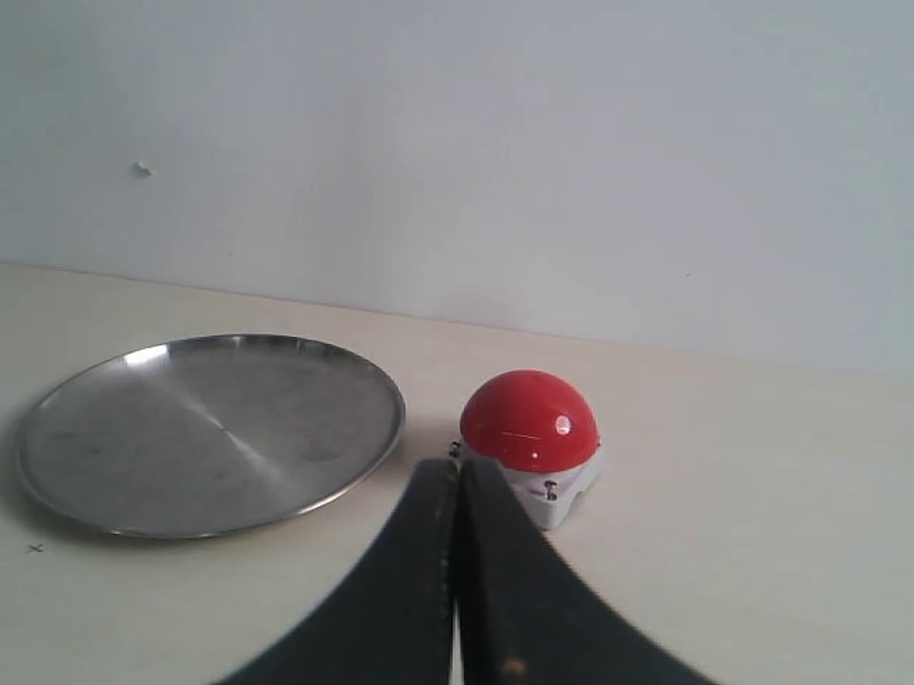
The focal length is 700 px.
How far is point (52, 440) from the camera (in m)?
0.477
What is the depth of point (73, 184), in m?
0.732
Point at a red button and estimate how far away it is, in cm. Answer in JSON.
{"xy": [529, 420], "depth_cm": 43.3}
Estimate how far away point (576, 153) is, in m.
0.632
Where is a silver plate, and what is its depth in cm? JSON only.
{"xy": [206, 430], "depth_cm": 50.7}
